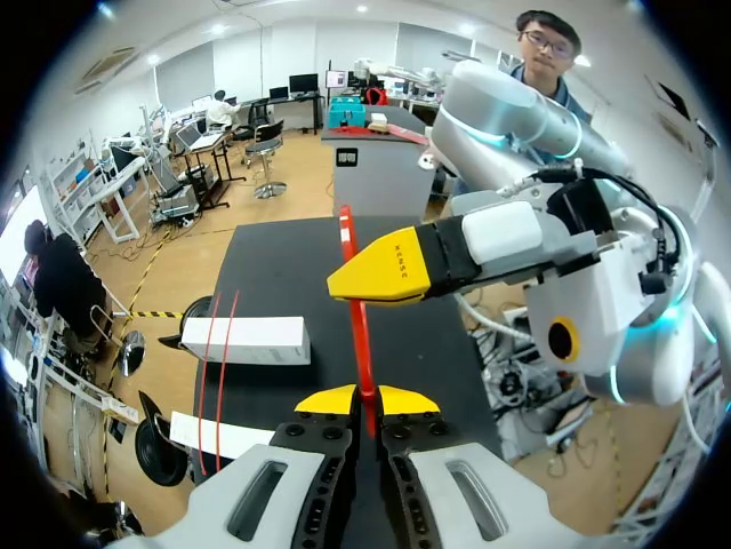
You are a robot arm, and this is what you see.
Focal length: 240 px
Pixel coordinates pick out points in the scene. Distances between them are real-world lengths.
The distance separating point (184, 288) and point (289, 318) is roughly 1674 millimetres.
In this photo, of point (313, 165) and point (289, 318), the one closer to the camera is point (289, 318).
The depth of point (370, 439) is 415 millimetres.
